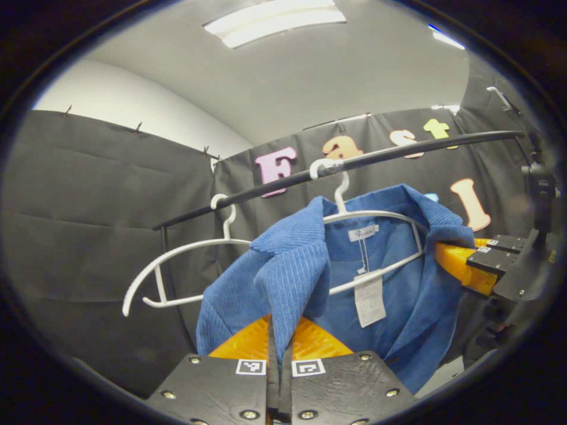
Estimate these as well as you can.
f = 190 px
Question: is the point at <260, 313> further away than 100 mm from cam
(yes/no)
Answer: yes

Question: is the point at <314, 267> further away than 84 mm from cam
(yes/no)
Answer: yes

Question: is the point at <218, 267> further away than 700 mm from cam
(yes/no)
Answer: yes

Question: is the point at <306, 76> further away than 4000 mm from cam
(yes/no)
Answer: no

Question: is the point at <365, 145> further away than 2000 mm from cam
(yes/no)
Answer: no

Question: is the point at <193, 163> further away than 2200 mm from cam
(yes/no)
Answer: no

